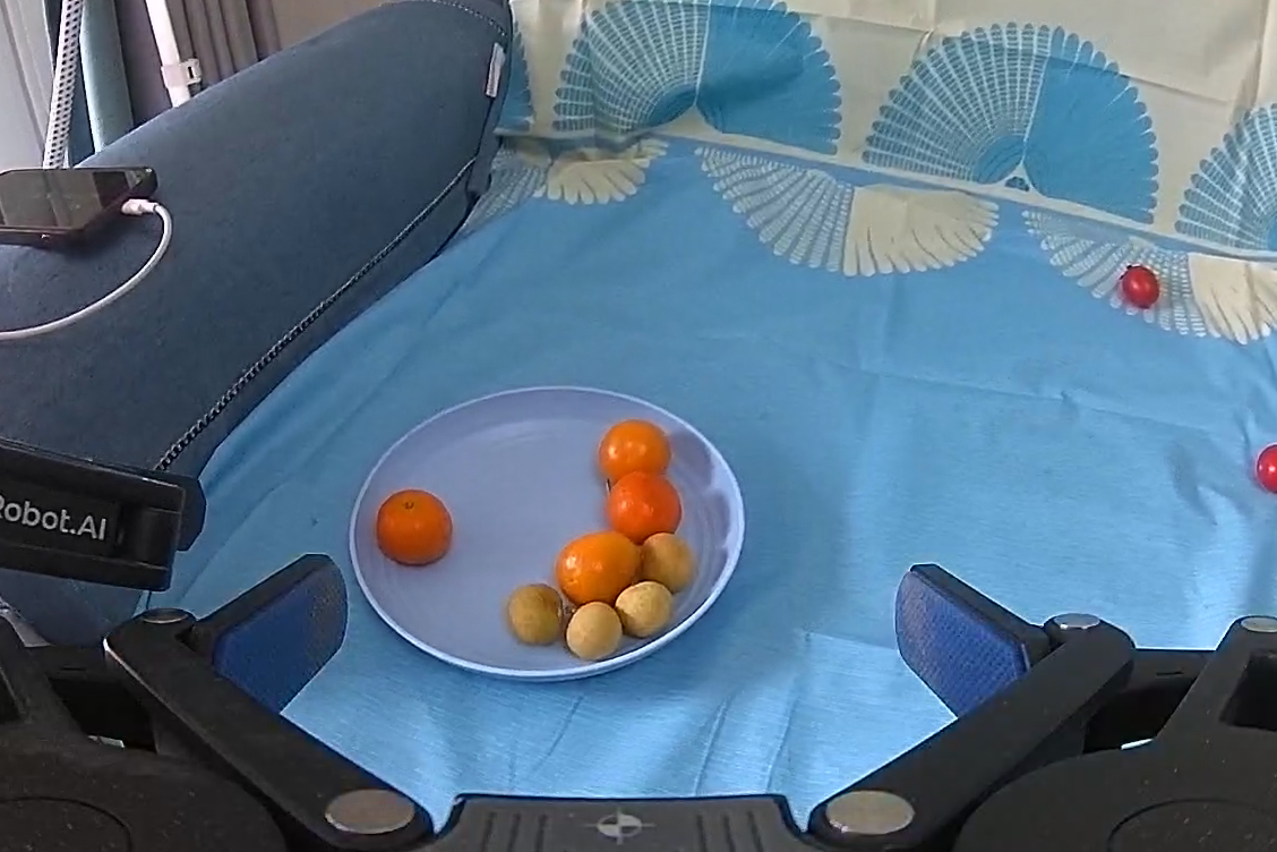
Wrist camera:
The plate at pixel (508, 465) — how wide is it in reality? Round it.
19 cm
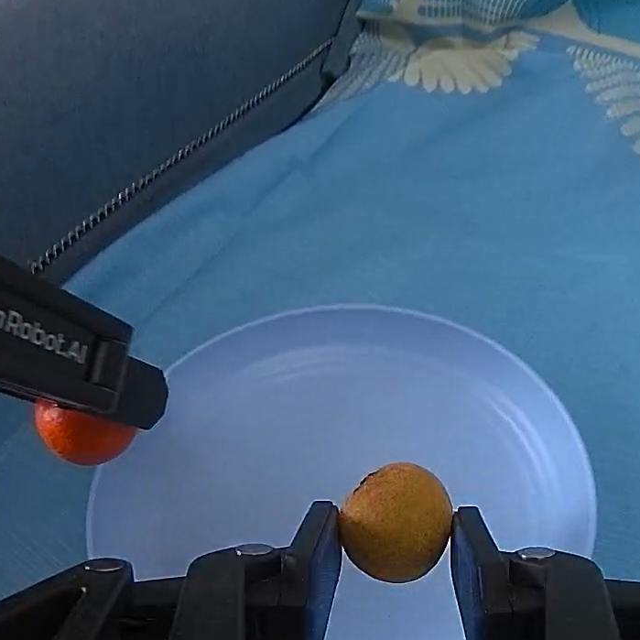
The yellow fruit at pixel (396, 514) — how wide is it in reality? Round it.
2 cm
